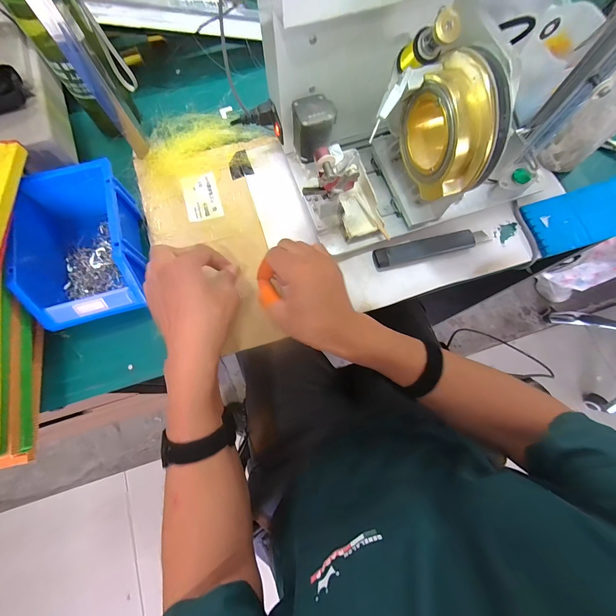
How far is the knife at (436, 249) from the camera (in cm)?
41.1
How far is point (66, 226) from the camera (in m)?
0.33
